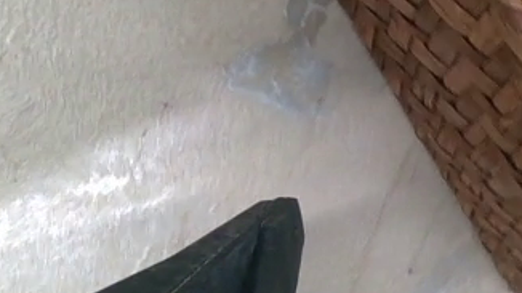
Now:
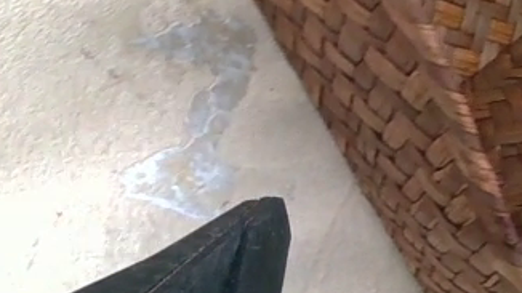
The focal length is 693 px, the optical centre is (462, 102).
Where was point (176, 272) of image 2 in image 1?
on the gripper
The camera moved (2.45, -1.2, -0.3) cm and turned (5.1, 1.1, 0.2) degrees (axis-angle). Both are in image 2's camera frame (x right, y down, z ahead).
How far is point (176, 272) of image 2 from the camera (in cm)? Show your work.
In image 1: it moves with the camera, so can't triangulate
Depth: about 9.7 cm
